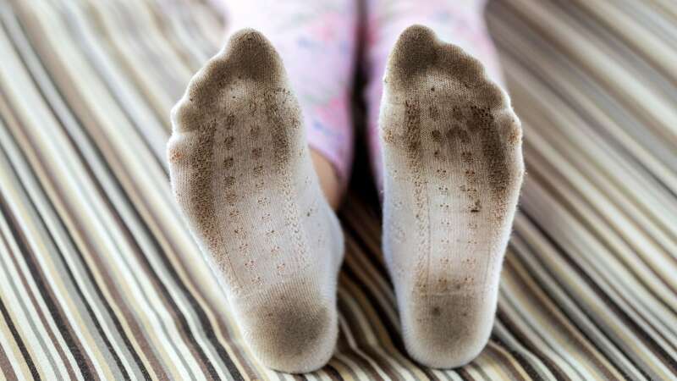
In the real world, the longest dimension of the white sock at <445, 196> is about 18.5 cm.
The white sock at <445, 196> is at a depth of 61.2 cm.
A grasp on the white sock at <445, 196> requires a jaw opening of about 7.4 cm.
